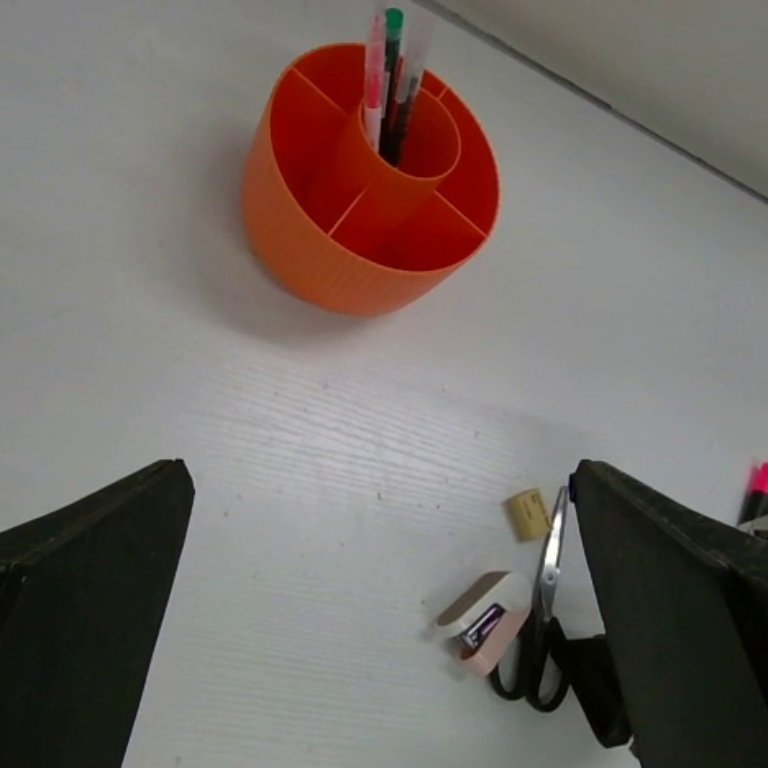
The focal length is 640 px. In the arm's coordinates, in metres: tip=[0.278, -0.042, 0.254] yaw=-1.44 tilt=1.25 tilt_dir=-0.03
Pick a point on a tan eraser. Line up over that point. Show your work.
Tan eraser: at (527, 509)
Going straight down, the gripper lands at: (204, 557)
Error right in the image ≈ 0.214 m
Error up in the image ≈ 0.039 m
Image right, in the arm's axes = (cos(yaw), sin(yaw)) = (cos(-1.44), sin(-1.44)) = (0.130, -0.991)
Image up, in the arm's axes = (-sin(yaw), cos(yaw)) = (0.991, 0.130)
Move = error right × image right + error up × image up = 0.214 × (0.130, -0.991) + 0.039 × (0.991, 0.130) = (0.066, -0.207) m
Target = tip + move = (0.278, -0.042) + (0.066, -0.207) = (0.344, -0.249) m
Distance to move = √(0.066² + (-0.207)²) = 0.217 m
Lined up before the move (within 0.02 m)? 0.217 ≥ 0.02, so no
